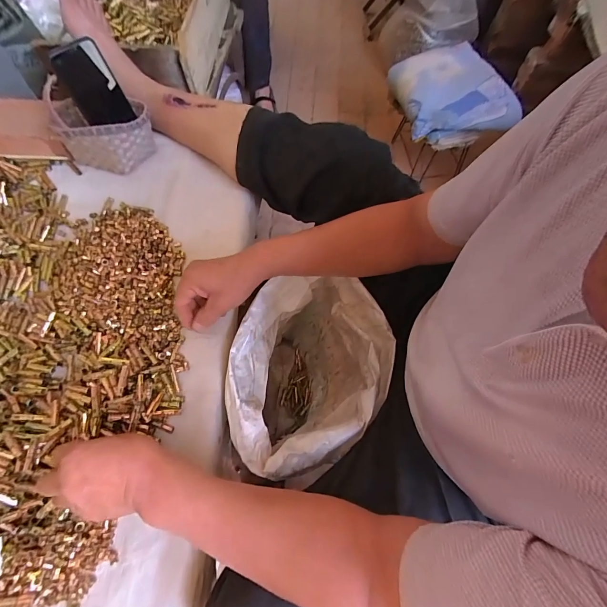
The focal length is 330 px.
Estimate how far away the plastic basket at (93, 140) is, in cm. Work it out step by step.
Edge pixels: (49, 114), (155, 148)
Physical span ≈ 19.4 cm
Span in the image = √((155 − 49)² + (148 − 114)²) = 111 px
Distance from the camera = focal length × physical span ÷ span in the image = 330 × 19.4 ÷ 111 = 57.7 cm
